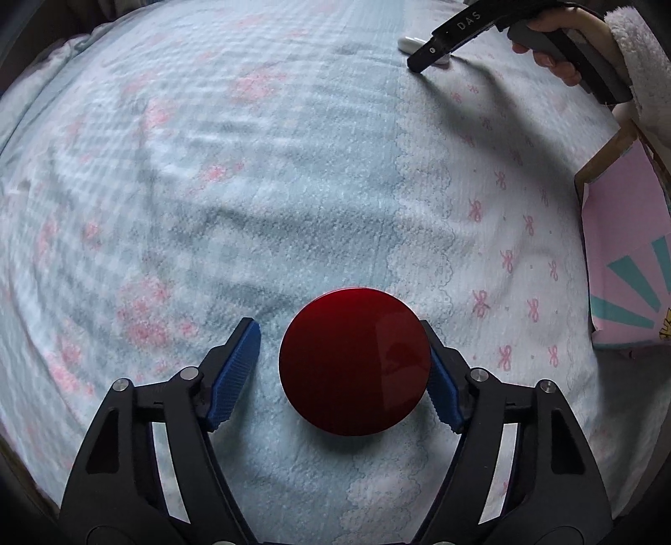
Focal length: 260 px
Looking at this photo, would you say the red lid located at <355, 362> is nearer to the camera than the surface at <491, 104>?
yes
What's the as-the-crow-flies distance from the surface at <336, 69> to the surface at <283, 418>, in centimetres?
27.4
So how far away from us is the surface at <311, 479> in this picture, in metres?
0.092
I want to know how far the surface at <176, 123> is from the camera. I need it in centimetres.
16.1
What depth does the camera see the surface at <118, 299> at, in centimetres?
11.2
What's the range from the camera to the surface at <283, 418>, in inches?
4.1
